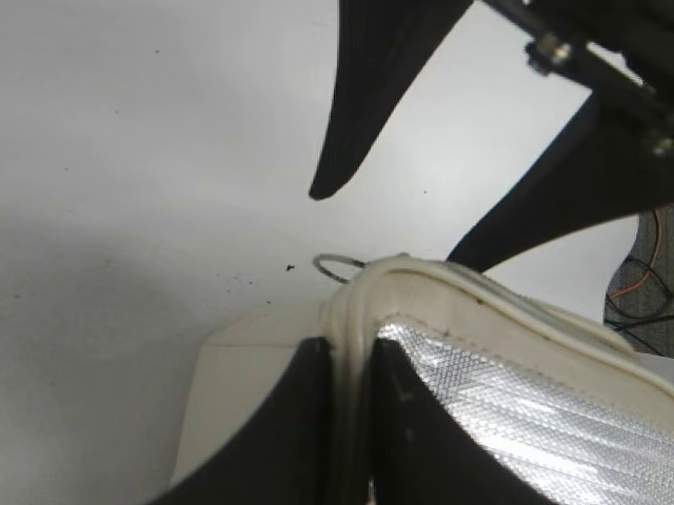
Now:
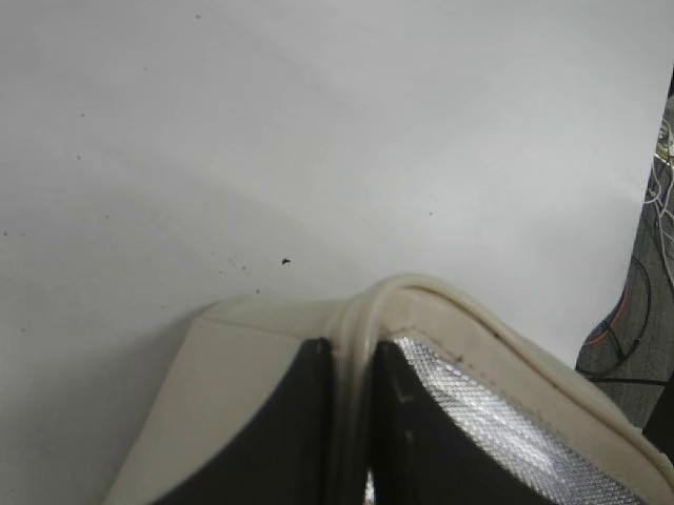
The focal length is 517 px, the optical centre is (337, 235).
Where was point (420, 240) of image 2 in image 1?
[420, 219]
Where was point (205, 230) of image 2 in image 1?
[205, 254]
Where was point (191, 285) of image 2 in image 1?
[201, 310]
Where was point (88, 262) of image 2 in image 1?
[99, 307]
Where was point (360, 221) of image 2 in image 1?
[356, 213]
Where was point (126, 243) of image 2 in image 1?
[131, 282]
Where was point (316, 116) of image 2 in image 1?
[291, 120]
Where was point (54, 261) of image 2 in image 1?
[66, 313]
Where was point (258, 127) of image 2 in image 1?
[236, 144]
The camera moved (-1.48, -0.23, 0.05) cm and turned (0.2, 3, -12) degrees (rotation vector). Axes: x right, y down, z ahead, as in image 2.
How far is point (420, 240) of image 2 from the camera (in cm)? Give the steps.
Match in image 1: (420, 219)
Lens distortion: small
With the camera's turn undone = (420, 219) rotated by (-0.2, -3, 12) degrees = (394, 236)
Shift in x = 394 − 420 = -26 px
Pixels from centre = 394 − 337 = 57 px
Depth = (focal length × move right − pixels from centre × move ahead) / shift = (517 × (-1.48) − 57 × 0.05) / (-26) = (-765.16 − 2.85) / (-26) = -768.01 / (-26) = 29.5 cm
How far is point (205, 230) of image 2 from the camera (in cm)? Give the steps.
Match in image 1: (205, 254)
Lens distortion: small
With the camera's turn undone = (205, 254) rotated by (-0.2, -3, 12) degrees = (175, 225)
Shift in x = 175 − 205 = -30 px
Pixels from centre = 175 − 337 = -162 px
Depth = (focal length × move right − pixels from centre × move ahead) / shift = (517 × (-1.48) − (-162) × 0.05) / (-30) = (-765.16 − (-8.1)) / (-30) = -757.06 / (-30) = 25.2 cm
